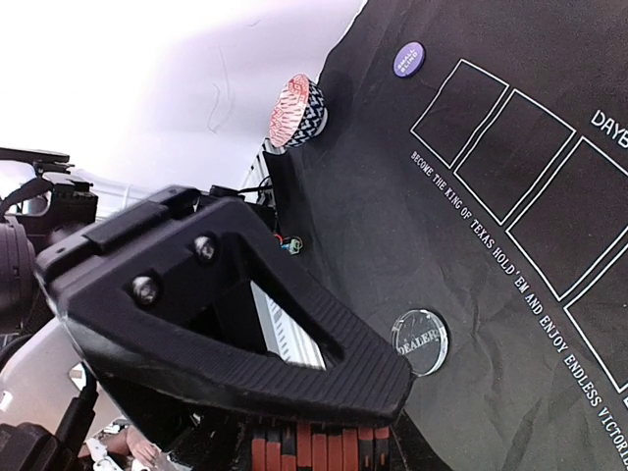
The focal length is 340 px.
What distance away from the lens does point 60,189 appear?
16.5cm

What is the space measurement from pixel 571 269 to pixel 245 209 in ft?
0.69

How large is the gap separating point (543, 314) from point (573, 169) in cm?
10.4

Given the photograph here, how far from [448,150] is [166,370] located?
0.29 metres

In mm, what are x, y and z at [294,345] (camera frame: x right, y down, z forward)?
(-29, 155, 446)

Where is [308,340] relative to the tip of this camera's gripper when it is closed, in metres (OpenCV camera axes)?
(-0.010, 0.087, 0.326)

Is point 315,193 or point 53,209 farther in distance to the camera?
point 315,193

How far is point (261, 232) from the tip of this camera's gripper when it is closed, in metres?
0.06

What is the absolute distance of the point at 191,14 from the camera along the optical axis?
0.44 meters

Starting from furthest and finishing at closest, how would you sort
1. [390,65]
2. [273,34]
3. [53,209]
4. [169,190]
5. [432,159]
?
[273,34], [390,65], [432,159], [53,209], [169,190]

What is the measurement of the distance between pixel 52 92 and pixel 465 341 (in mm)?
711

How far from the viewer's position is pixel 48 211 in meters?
0.16

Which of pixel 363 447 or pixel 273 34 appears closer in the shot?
pixel 363 447

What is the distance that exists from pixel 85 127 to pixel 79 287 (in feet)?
2.06

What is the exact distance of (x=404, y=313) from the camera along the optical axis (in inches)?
11.67

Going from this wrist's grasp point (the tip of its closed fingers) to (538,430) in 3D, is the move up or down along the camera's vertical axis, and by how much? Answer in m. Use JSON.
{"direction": "down", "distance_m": 0.084}

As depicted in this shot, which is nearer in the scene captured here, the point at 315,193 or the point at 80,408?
the point at 80,408

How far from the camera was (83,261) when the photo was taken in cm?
7.9

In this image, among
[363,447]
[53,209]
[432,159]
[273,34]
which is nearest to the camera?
[363,447]

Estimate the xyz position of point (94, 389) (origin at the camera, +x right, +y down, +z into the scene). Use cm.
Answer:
(-8.9, 6.2, 10.4)

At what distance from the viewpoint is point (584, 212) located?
17.4 centimetres

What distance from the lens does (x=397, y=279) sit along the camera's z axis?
0.31 m

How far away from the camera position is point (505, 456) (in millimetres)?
180

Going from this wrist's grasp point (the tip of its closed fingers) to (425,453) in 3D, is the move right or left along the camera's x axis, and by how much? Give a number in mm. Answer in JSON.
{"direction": "right", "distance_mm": 22}

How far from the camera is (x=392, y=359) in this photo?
0.212ft

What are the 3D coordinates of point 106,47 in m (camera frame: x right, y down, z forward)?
(-0.350, -0.311, 0.423)

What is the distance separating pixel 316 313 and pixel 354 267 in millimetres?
301
